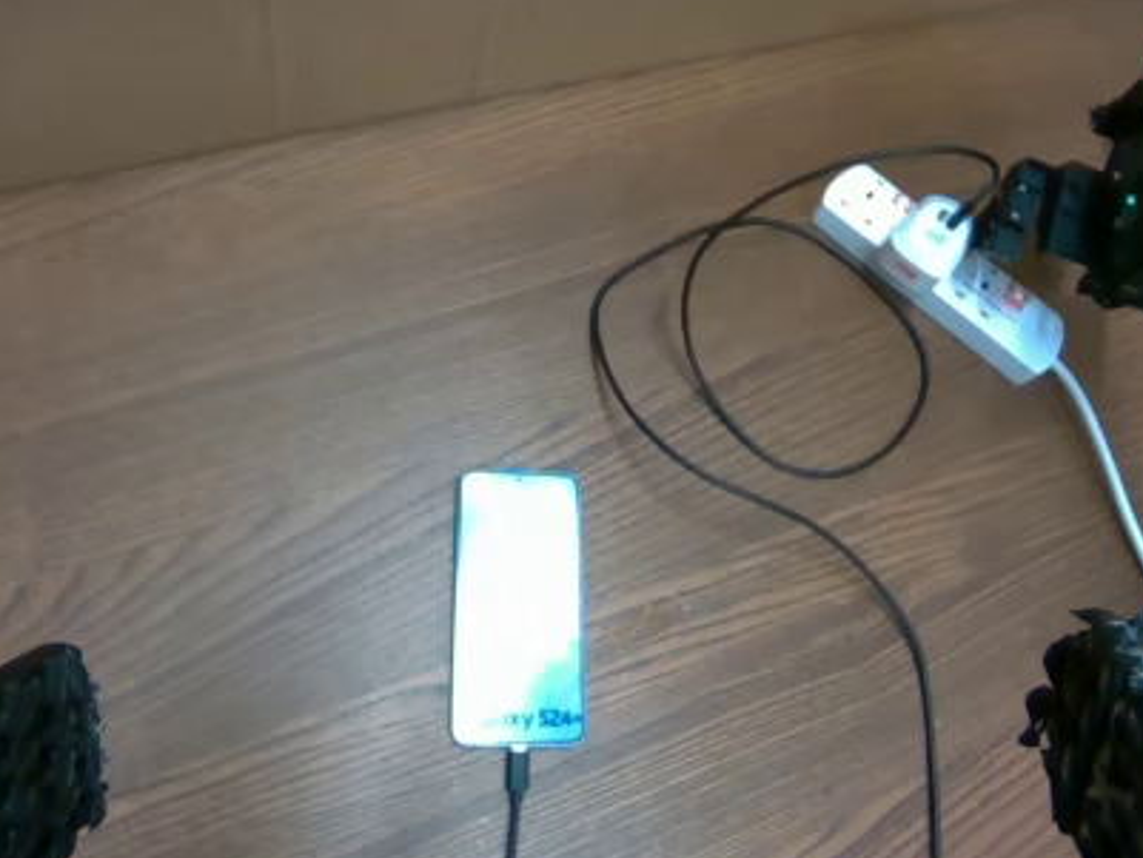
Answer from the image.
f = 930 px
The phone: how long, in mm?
158
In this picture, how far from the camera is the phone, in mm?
530
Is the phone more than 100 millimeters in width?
no
